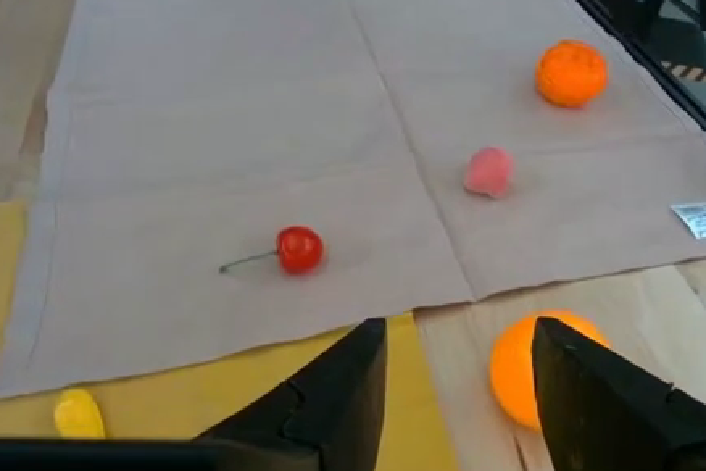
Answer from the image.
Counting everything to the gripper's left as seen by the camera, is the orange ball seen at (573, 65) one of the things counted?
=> no
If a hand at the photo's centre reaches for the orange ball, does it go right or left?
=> right
